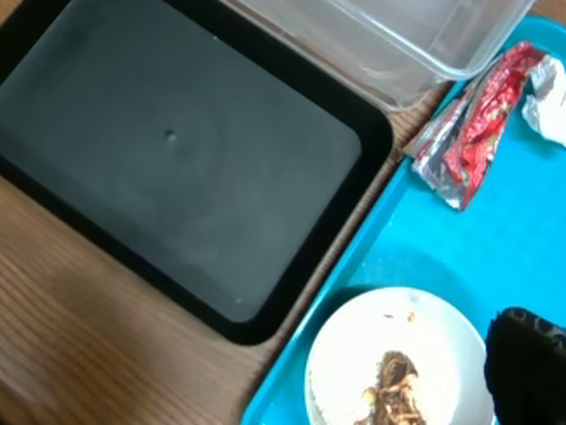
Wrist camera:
[request] If the gripper slid straight sideways into the red wrapper at (453, 147), which side of the red wrapper at (453, 147), as the camera sees it, would take the hit, left or right?
[reply] left
[request] To move the red wrapper at (453, 147) away from the middle of the image, do I slide it left or right?
[reply] right
[request] Where would you grab the bowl at (396, 319), its right or left side, to pull it out toward the nearest side edge of the image?
[reply] right
